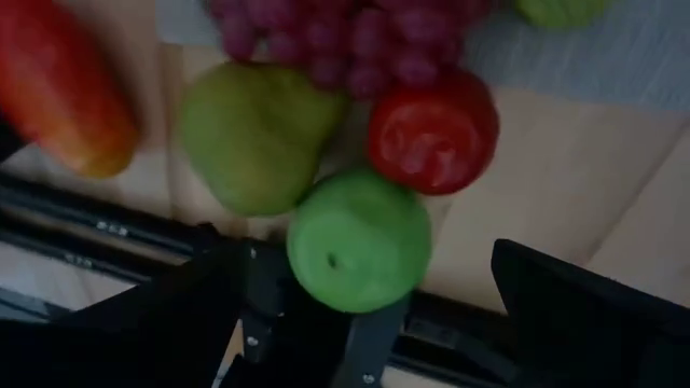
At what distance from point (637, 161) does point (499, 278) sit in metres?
0.137

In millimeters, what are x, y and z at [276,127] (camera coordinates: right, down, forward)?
(-32, -31, 156)

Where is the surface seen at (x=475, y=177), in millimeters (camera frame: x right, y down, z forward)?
(58, -9, 157)

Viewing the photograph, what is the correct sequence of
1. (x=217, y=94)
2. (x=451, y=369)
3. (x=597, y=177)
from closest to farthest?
(x=217, y=94), (x=597, y=177), (x=451, y=369)

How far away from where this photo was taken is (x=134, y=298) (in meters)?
0.066

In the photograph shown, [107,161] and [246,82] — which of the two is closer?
[246,82]

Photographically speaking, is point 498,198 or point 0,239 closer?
point 498,198

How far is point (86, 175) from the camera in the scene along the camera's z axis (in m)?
0.221

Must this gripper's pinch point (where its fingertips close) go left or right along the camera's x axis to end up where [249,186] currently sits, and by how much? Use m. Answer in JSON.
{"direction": "left", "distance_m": 0.055}

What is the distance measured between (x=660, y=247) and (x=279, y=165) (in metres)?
0.223

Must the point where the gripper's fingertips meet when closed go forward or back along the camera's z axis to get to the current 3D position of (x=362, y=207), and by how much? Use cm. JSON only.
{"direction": "forward", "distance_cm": 5.6}

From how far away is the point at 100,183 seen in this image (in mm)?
278

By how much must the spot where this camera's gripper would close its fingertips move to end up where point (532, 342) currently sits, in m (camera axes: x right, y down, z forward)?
(0.038, 0.019, -0.020)

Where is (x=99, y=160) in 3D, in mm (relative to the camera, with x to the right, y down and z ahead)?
(-153, -23, 214)

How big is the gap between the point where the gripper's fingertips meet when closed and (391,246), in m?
0.058

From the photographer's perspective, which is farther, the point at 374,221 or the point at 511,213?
the point at 511,213

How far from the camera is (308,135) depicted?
0.163 metres

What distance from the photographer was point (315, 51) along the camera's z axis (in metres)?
0.144

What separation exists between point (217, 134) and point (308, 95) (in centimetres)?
4.4

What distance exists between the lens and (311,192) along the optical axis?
0.176m

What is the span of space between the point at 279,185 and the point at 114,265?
0.234 meters

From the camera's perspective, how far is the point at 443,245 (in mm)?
236

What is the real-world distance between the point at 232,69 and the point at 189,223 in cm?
16.4

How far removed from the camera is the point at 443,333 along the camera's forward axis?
10.02 inches

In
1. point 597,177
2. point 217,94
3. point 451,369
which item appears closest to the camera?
point 217,94

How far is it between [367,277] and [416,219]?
1.48 inches

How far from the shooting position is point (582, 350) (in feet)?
0.241
